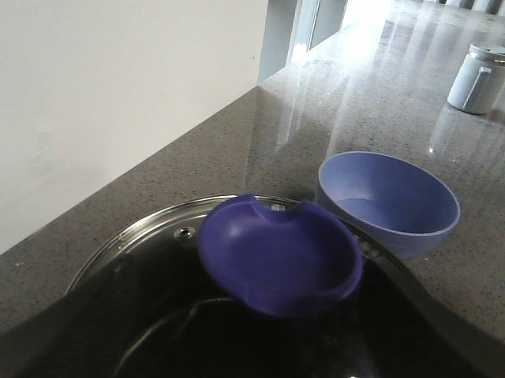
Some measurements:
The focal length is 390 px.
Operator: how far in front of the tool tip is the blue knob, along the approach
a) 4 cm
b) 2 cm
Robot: a) 4 cm
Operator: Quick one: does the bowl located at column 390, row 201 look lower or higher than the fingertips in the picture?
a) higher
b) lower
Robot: a) higher
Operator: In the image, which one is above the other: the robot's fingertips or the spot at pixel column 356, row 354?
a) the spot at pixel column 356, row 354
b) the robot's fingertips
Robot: b) the robot's fingertips
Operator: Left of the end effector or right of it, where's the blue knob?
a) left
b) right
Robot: b) right
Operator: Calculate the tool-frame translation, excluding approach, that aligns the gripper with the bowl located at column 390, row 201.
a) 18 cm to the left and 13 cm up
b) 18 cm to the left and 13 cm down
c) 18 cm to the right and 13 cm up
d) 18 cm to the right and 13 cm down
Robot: d) 18 cm to the right and 13 cm down
